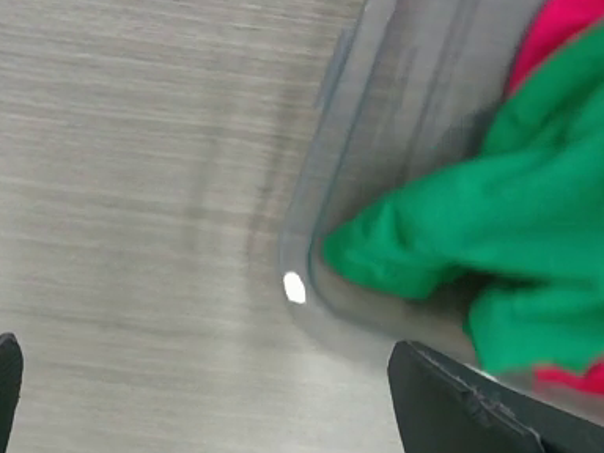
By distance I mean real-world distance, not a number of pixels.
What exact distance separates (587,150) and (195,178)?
0.621ft

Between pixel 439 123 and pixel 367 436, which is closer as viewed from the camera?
pixel 367 436

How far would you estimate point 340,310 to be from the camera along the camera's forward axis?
0.343 m

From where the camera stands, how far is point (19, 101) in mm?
333

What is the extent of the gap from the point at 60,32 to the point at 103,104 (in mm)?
48

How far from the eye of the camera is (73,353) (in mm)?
320

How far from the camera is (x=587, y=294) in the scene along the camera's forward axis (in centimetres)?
30.0

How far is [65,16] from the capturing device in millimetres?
342

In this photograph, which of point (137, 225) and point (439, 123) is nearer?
point (137, 225)

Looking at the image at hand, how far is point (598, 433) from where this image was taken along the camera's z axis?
0.313ft

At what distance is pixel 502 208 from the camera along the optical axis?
0.280 meters

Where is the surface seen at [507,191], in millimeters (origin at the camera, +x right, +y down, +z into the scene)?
(87, -14, 279)

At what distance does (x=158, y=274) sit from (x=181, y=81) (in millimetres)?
109

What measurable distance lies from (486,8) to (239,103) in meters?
0.151

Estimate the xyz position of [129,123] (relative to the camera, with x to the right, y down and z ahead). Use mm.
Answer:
(-96, -57, 340)

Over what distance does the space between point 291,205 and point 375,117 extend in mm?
68

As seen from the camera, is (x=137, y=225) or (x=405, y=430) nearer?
(x=405, y=430)

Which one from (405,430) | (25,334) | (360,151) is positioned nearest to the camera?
(405,430)

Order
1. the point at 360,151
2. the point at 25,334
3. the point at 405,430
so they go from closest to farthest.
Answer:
the point at 405,430, the point at 25,334, the point at 360,151

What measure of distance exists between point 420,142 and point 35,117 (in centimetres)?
21.5

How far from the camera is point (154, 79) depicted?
13.57 inches

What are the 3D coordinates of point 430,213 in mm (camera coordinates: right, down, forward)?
(57, -5, 290)

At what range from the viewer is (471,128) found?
365 millimetres
